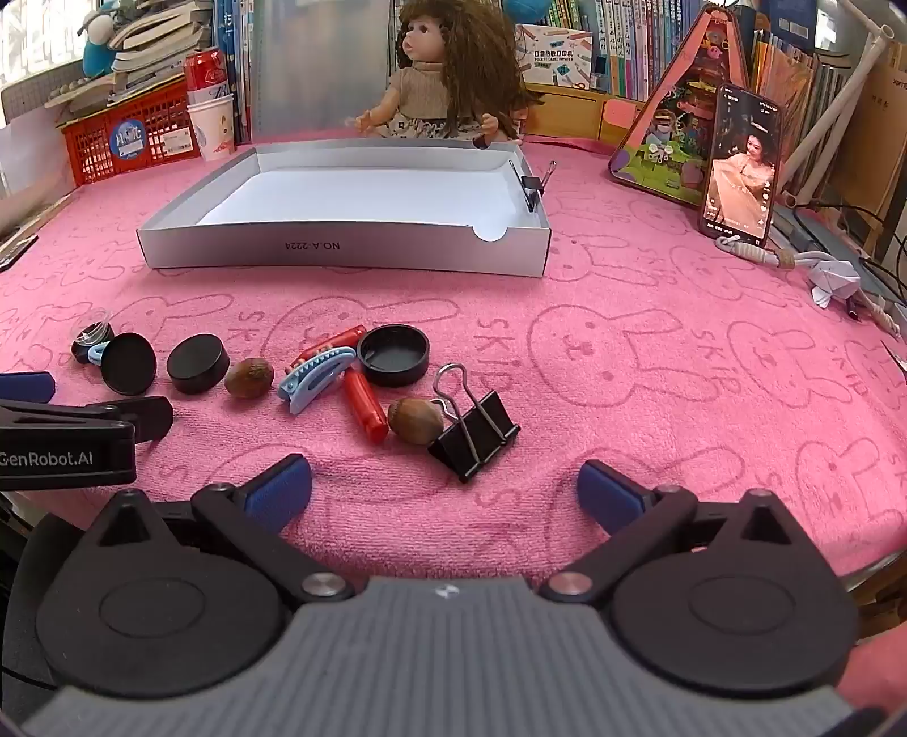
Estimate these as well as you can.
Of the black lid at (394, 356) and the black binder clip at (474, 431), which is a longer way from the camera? The black lid.
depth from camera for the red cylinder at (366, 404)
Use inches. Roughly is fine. 7 inches.
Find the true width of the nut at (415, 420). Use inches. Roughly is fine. 1 inch.
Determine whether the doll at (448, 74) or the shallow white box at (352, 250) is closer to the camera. The shallow white box.
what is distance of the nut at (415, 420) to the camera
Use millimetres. 160 millimetres.
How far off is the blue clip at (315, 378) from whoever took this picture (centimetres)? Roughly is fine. 18 centimetres.
